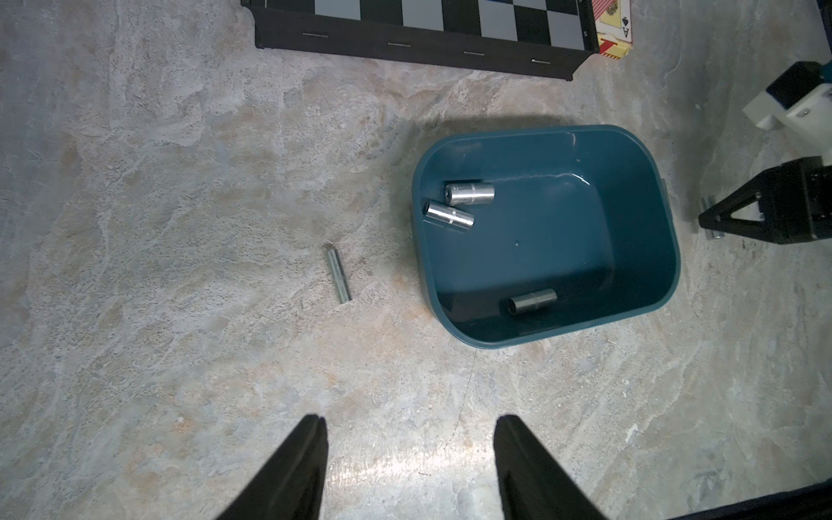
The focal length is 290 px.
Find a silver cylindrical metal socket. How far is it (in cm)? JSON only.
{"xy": [463, 193], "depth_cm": 28.6}
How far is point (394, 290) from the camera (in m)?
0.28
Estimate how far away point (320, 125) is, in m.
0.28
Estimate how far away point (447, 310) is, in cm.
28.2
